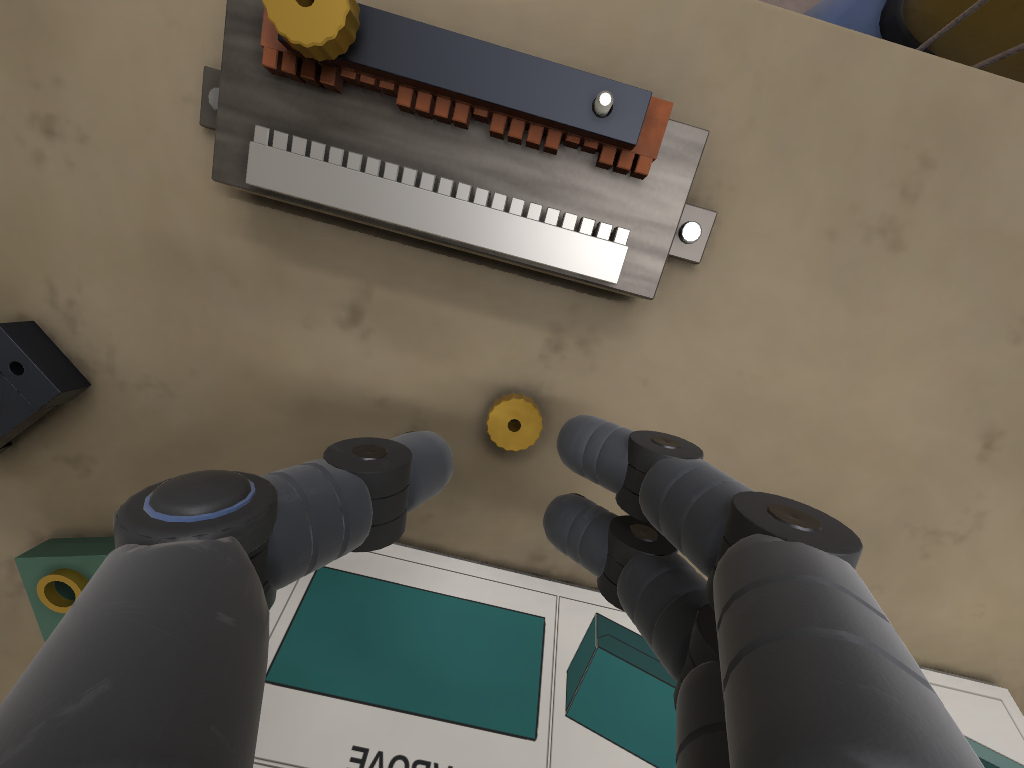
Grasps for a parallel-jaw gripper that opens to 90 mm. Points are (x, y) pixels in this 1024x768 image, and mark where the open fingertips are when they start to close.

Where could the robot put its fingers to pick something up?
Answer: [[467, 416], [560, 419]]

